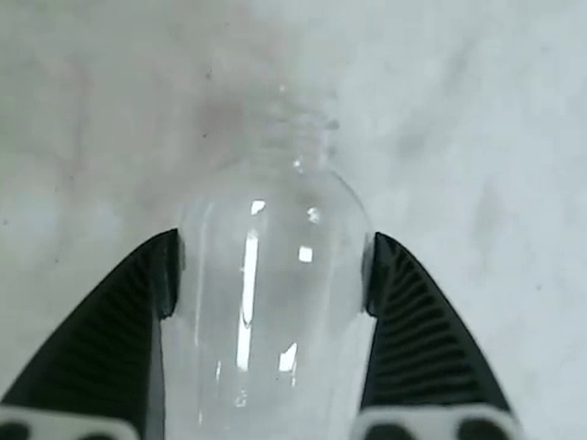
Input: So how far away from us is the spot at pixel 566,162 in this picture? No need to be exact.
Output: about 6 inches
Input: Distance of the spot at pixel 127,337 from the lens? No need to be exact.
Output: about 4 inches
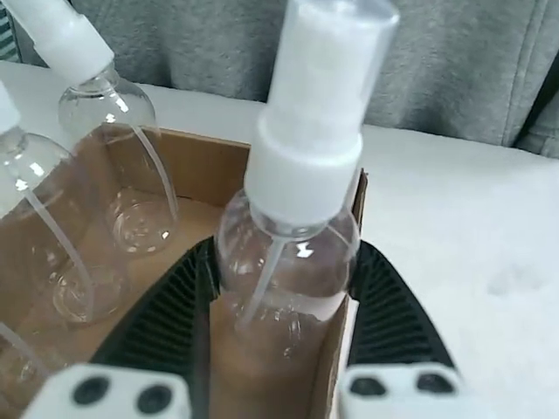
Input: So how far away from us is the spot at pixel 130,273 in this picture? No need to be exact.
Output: about 9 inches
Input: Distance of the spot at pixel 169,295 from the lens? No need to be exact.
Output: about 4 inches
